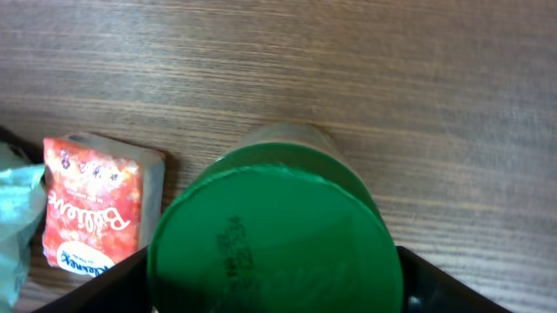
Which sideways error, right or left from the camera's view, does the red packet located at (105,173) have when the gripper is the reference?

left

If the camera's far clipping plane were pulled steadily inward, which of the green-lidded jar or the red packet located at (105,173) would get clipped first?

the red packet

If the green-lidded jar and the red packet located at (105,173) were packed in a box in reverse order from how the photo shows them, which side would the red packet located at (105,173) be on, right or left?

right

